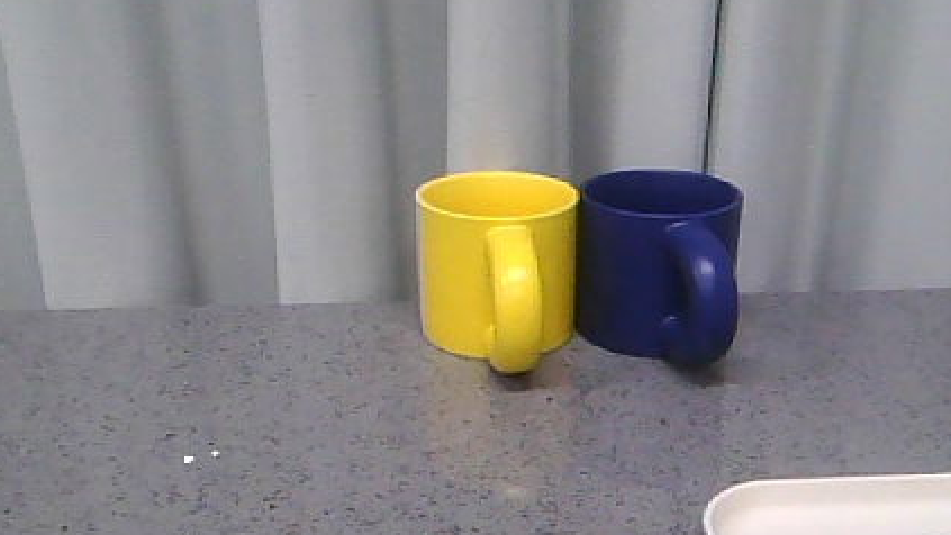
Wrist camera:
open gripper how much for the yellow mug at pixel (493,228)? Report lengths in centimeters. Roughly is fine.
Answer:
8 cm
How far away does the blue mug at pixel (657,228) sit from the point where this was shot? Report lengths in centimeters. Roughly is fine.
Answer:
57 cm
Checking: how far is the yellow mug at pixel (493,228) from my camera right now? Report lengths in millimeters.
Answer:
565 mm
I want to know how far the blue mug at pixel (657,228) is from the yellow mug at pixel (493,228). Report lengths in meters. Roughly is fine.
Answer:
0.08 m
